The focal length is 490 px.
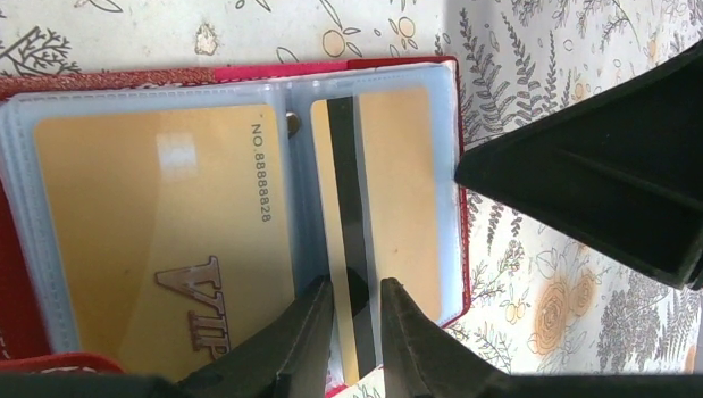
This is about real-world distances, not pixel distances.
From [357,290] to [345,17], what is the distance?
0.272 feet

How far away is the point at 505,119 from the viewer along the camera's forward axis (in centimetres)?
21.6

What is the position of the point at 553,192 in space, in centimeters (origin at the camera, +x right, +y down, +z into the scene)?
(6.8, -0.2, 16.2)

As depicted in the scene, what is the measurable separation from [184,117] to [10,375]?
0.270ft

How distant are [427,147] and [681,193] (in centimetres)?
7.6

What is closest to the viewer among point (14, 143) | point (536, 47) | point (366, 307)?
point (14, 143)

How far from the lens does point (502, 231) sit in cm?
22.3

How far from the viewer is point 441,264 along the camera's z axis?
0.176 m

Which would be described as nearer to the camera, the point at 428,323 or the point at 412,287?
the point at 428,323

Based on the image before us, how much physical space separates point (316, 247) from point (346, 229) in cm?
1.1

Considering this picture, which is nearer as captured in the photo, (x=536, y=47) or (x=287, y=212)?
(x=287, y=212)

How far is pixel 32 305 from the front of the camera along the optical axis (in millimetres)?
94

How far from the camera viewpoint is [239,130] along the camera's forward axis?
0.118 meters

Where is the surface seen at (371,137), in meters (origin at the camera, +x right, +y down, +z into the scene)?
(0.006, -0.018, 0.147)

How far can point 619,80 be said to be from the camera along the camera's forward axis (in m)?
0.298

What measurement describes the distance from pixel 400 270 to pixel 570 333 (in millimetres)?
183

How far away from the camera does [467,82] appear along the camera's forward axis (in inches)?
7.67

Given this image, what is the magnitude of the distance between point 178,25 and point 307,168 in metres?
0.047

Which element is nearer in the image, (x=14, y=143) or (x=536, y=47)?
(x=14, y=143)

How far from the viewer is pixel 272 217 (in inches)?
4.99

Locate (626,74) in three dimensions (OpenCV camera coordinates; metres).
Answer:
(0.173, -0.078, 0.304)

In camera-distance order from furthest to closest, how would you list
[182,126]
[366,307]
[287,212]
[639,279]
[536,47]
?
[639,279], [536,47], [366,307], [287,212], [182,126]

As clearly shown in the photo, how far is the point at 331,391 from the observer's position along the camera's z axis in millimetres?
146
